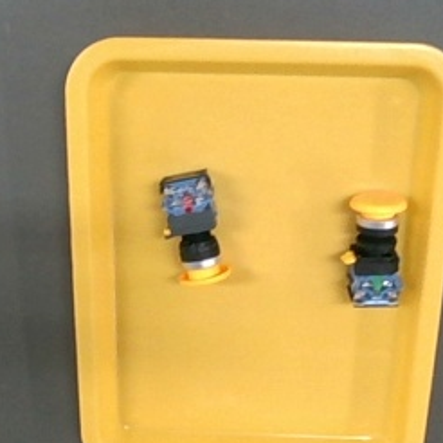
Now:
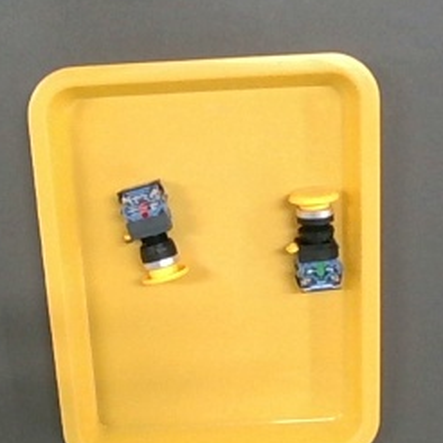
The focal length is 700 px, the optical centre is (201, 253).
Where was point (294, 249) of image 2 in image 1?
[350, 260]
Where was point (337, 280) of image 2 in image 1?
[394, 296]
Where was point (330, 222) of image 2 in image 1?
[393, 233]
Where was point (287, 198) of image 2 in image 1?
[347, 202]
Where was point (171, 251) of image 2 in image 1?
[214, 251]
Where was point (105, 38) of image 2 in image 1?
[158, 5]
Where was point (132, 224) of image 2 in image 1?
[173, 218]
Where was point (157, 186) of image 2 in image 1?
[204, 178]
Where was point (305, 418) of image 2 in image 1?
[341, 436]
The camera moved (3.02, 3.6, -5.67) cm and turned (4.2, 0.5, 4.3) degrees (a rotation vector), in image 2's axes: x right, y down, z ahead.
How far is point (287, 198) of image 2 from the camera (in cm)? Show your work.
In image 1: (347, 202)
Lens distortion: small
Corrected for the turn = (347, 202) rotated by (-4.2, -0.5, -4.3) degrees = (338, 243)
Shift in x = 338 - 287 = 51 px
Pixels from centre = 338 - 201 = 137 px
Depth = (focal length * move right - pixels from centre * move ahead) / shift = (700 * 3.02 - 137 * (-5.67)) / 51 = (2114 - (-776.79)) / 51 = 2890.79 / 51 = 56.7 cm
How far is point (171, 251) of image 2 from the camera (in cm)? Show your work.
In image 1: (214, 251)
Lens distortion: small
Corrected for the turn = (214, 251) rotated by (-4.2, -0.5, -4.3) degrees = (210, 302)
Shift in y = 302 - 251 = 51 px
Pixels from centre = 302 - 253 = 49 px
Depth = (focal length * move down - pixels from centre * move ahead) / shift = (700 * 3.6 - 49 * (-5.67)) / 51 = (2520 - (-277.83)) / 51 = 2797.83 / 51 = 54.9 cm
